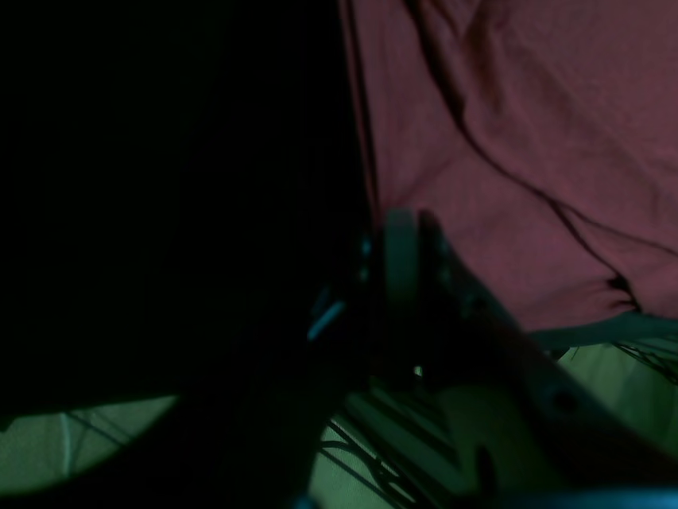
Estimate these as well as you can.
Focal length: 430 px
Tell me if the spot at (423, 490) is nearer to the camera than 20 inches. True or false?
True
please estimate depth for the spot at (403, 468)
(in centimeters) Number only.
32.6
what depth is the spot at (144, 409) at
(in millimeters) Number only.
863
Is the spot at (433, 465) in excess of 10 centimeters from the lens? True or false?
True
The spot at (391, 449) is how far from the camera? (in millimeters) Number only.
338
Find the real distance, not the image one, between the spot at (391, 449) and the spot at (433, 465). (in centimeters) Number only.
4.0
